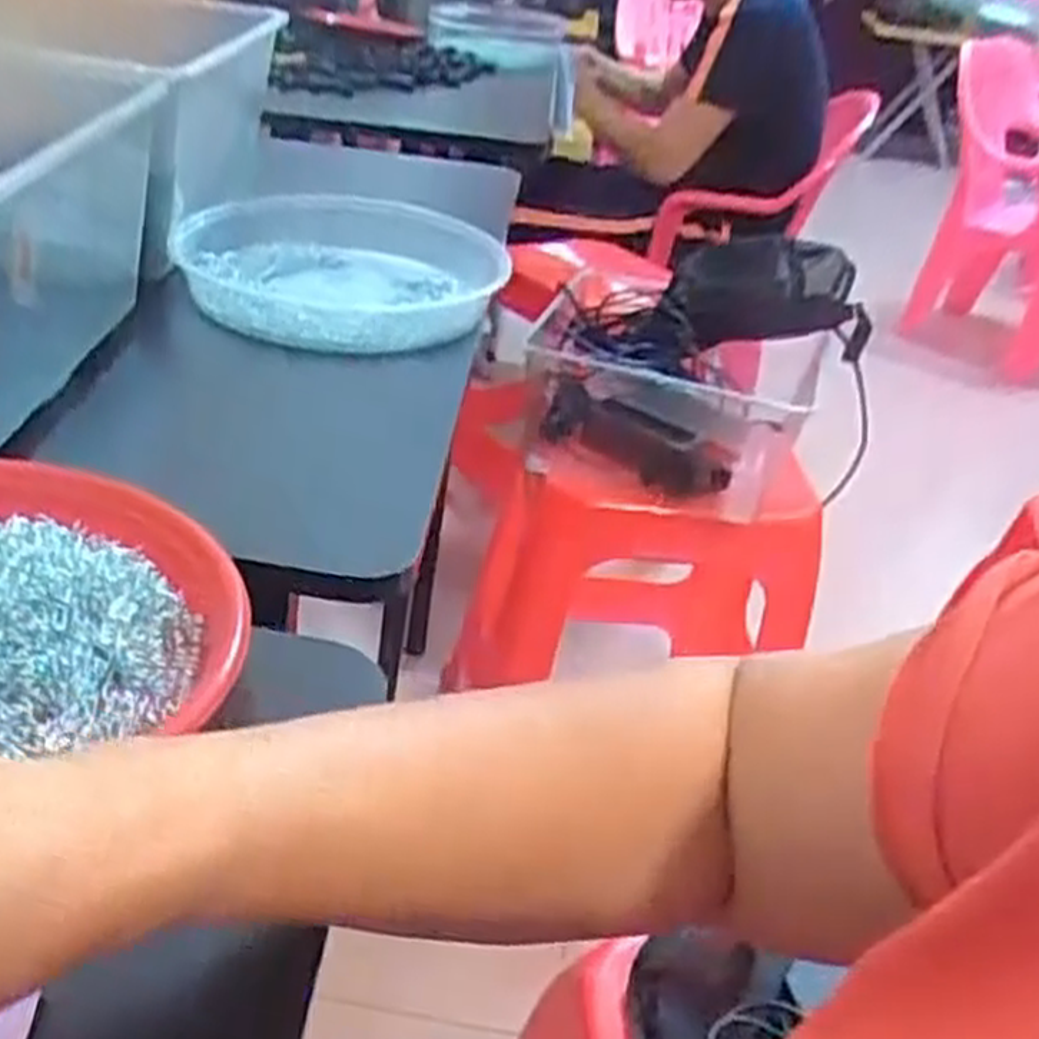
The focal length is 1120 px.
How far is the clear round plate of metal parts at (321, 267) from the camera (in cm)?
78.5
